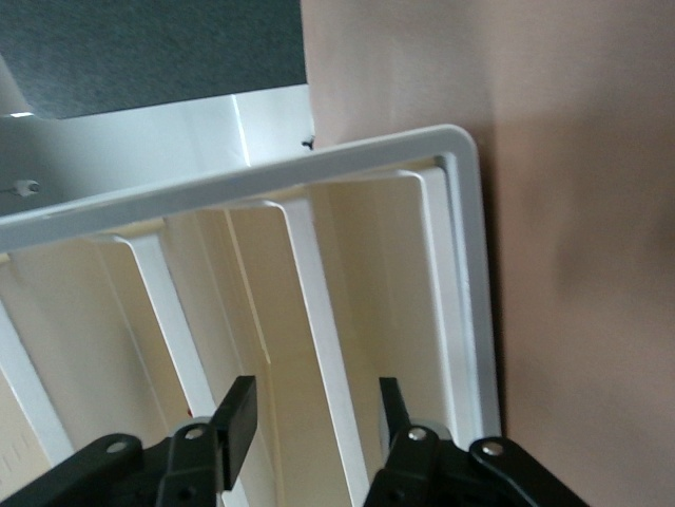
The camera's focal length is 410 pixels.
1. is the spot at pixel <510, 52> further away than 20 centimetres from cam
No.
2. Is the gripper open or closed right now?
Open
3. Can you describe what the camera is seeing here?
Two black gripper fingers reach in from the bottom of the view, in front of a pale plastic frame with rounded corners and several white bars across cream-coloured recesses. A plain brownish-pink surface fills the right side. At the top left there is a dark textured panel next to a pale, shiny surface.
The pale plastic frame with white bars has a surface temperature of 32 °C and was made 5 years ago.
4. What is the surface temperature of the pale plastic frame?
The pale plastic frame has a surface temperature of 32 °C.
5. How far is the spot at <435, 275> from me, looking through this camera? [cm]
21.1 centimetres.
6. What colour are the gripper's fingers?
Black
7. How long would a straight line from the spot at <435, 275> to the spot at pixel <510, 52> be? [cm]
10.5 centimetres.
